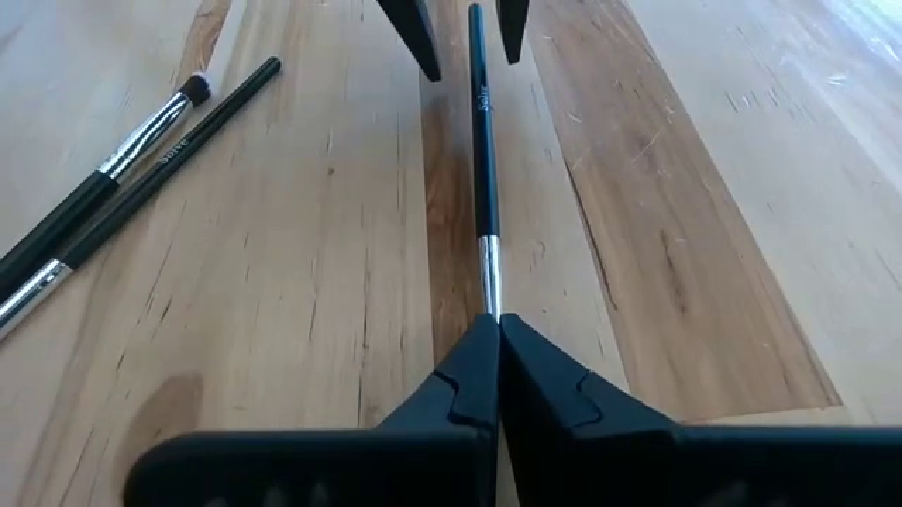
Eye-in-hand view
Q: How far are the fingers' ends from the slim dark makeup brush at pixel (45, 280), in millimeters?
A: 107 mm.
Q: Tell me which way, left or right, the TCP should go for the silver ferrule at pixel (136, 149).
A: Left.
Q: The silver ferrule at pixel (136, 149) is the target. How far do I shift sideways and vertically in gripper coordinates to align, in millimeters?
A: Left by 99 mm, then up by 39 mm.
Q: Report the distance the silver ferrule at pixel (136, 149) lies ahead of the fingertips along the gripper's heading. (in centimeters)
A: 3.0 cm.
